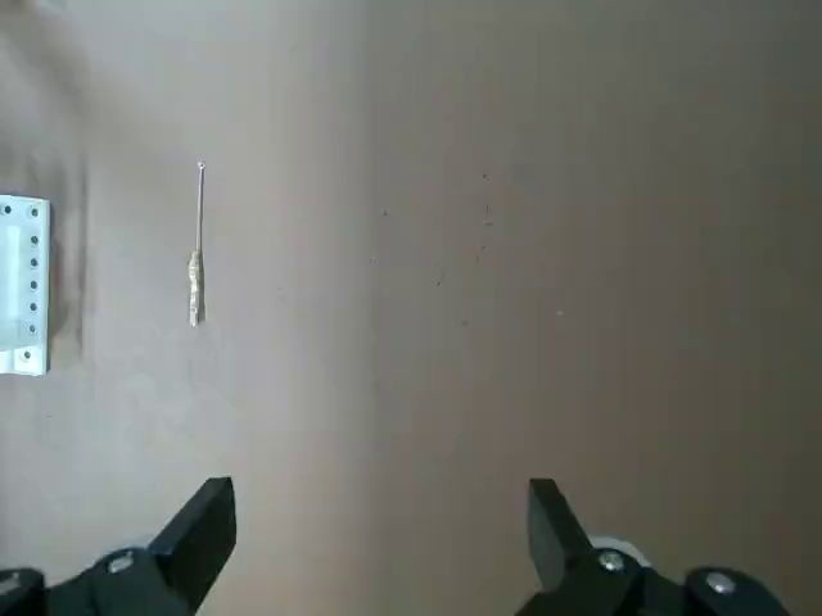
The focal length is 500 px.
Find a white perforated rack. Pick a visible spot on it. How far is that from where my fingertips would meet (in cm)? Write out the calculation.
Where the fingertips would meet: at (385, 484), depth ≈ 15.6 cm
White perforated rack: at (23, 214), depth ≈ 59.1 cm
Forward = object depth − fingertip depth = 59.1 − 15.6 = 43.5 cm
Right of the fingertips ≈ -45.8 cm
Down from the fingertips ≈ -16.9 cm
Total distance = √(forward² + right² + down²) = √(43.5² + (-45.8)² + (-16.9)²) = 65.4 cm
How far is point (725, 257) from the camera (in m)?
0.563
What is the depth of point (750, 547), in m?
0.594
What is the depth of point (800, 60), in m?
0.538
